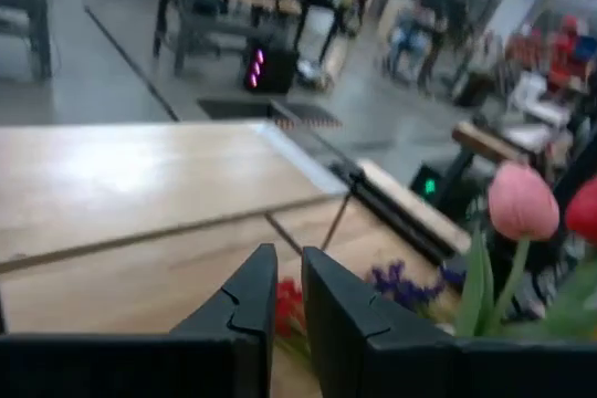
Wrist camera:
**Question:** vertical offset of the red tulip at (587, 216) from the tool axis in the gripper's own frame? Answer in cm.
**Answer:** 3.4 cm down

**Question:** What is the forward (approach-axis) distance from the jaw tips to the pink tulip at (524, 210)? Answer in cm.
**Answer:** 9.0 cm

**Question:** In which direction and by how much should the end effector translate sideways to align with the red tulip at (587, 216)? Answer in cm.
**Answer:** 20.9 cm right

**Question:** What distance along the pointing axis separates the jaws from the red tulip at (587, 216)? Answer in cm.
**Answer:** 12.4 cm

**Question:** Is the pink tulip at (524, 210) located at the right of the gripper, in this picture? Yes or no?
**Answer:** Yes

